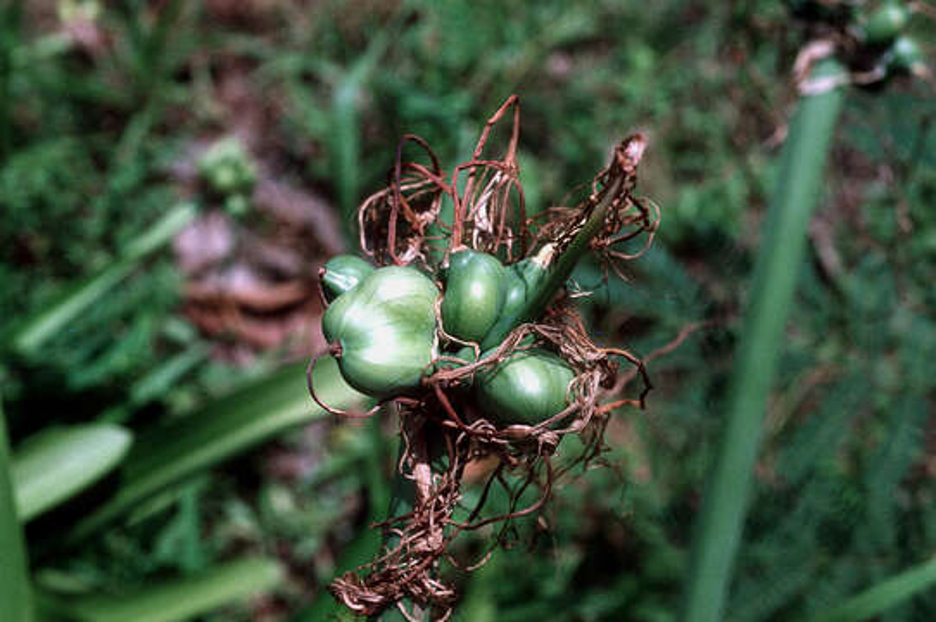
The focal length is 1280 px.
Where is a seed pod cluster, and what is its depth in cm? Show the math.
Position in the image: (410, 341)
Opposite edges: (325, 296), (574, 374)
Span in pixels = √((574 - 325)² + (374 - 296)²) = 261 px
Real span ≈ 7.3 cm
Distance from the camera = focal length × real span / span in pixels = 1280 × 7.3 / 261 = 35.8 cm
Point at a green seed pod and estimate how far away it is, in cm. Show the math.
Position in the image: (384, 330)
Opposite edges: (366, 393), (403, 268)
Span in pixels = √((403 - 366)² + (393 - 268)²) = 130 px
Real span ≈ 3.6 cm
Distance from the camera = focal length × real span / span in pixels = 1280 × 3.6 / 130 = 35.4 cm
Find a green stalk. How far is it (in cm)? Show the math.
Position in the image: (97, 284)
Opposite edges: (14, 349), (194, 206)
Span in pixels = √((194 - 14)² + (349 - 206)²) = 230 px
Real span ≈ 13.3 cm
Distance from the camera = focal length × real span / span in pixels = 1280 × 13.3 / 230 = 74.0 cm
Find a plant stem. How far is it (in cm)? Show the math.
Position in the image: (556, 268)
Opposite edges: (484, 349), (624, 178)
Span in pixels = √((624 - 484)² + (349 - 178)²) = 221 px
Real span ≈ 6.0 cm
Distance from the camera = focal length × real span / span in pixels = 1280 × 6.0 / 221 = 34.8 cm
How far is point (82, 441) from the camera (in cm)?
64.3
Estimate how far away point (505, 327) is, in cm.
36.7
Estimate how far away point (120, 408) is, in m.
0.780
